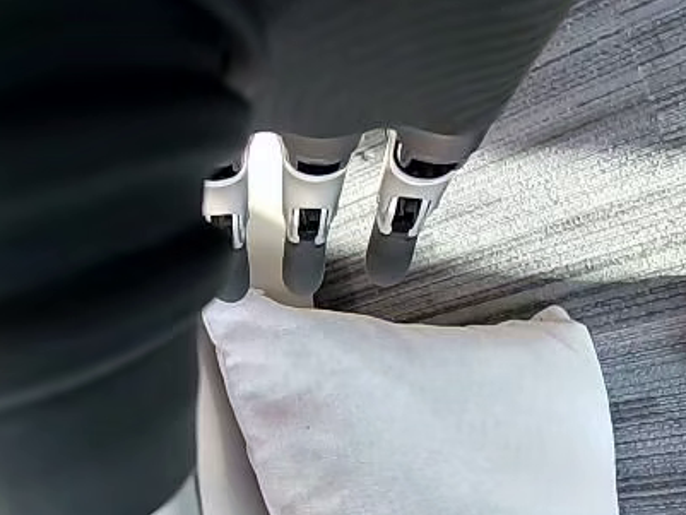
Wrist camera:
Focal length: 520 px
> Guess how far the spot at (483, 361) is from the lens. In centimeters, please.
42 cm
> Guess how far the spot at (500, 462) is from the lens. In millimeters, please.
371 mm
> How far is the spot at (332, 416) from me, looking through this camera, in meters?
0.34 m
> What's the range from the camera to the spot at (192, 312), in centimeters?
6 cm
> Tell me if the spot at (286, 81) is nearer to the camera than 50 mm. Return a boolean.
False
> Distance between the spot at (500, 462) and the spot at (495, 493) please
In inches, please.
1 in
